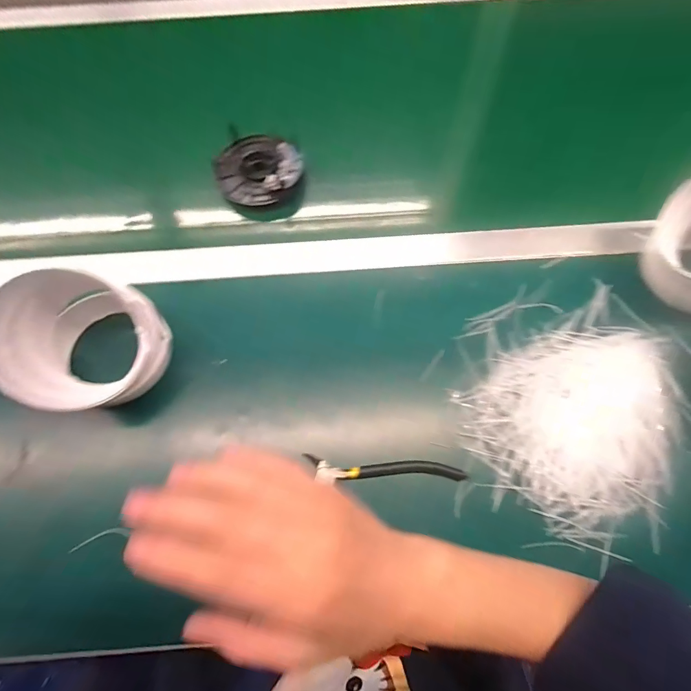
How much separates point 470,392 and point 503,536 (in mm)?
135

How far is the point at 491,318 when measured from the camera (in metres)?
0.400

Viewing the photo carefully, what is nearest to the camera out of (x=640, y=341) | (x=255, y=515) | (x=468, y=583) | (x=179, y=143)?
(x=255, y=515)

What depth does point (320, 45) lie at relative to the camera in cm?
95.9

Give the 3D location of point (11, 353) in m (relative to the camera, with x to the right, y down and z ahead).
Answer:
(-0.288, 0.010, 0.328)

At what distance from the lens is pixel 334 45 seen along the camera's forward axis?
96.1 centimetres

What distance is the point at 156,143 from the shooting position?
1.227m

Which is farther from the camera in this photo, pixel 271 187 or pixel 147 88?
pixel 147 88

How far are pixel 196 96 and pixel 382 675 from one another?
1.305 metres

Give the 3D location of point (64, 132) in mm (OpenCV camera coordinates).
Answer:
(-781, -582, 1115)

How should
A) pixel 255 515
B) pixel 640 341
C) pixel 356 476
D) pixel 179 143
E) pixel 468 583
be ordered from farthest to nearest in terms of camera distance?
1. pixel 179 143
2. pixel 640 341
3. pixel 356 476
4. pixel 468 583
5. pixel 255 515

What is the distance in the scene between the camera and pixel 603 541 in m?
0.313

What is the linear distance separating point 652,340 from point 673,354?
0.024m

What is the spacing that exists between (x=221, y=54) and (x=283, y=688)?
1.274 m

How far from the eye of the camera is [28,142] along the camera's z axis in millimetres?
1140

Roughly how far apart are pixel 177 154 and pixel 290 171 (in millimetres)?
1024

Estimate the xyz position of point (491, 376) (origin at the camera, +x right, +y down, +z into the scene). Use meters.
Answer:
(0.147, 0.034, 0.372)

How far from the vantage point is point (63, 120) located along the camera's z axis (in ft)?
3.570

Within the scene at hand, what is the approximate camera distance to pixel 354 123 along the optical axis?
1.063 m

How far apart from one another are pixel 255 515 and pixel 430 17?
1182mm

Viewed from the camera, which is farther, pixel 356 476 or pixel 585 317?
pixel 585 317

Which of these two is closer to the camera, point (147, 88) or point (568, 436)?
point (568, 436)

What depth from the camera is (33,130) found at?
1.104m
